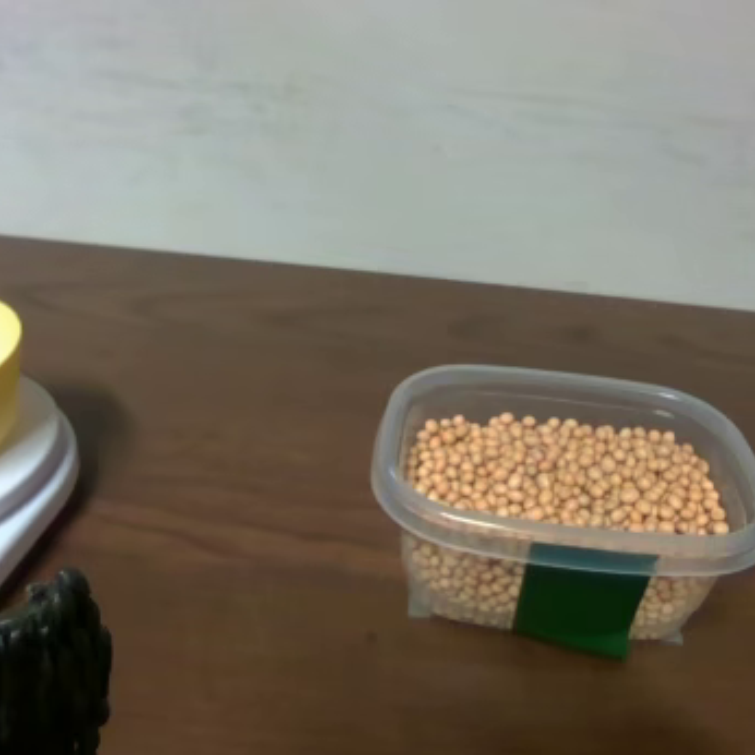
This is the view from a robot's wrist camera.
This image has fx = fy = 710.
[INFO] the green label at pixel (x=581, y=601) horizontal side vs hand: Right.
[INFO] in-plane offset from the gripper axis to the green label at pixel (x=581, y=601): Right 5.4 cm, down 11.8 cm.
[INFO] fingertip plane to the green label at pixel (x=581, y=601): 14.5 cm.
